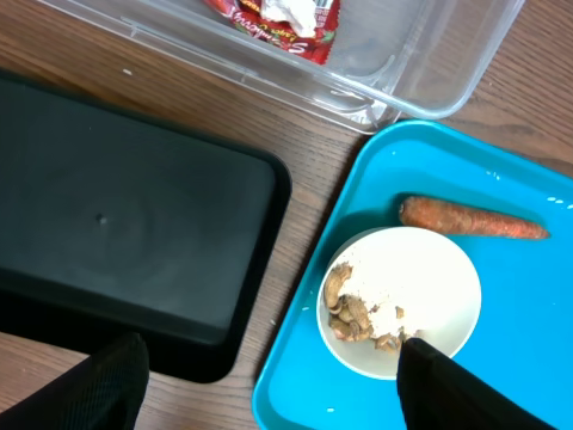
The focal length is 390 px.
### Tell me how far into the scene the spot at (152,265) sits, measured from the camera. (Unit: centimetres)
Maybe 31.5 cm.

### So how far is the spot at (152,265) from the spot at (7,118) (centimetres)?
Approximately 15.5 cm.

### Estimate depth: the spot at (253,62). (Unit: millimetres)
About 281 mm from the camera.

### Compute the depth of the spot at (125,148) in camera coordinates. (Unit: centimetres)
I'd estimate 29.4 cm.

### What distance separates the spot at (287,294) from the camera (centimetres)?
Somewhere near 33.0 cm.

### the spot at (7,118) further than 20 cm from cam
yes

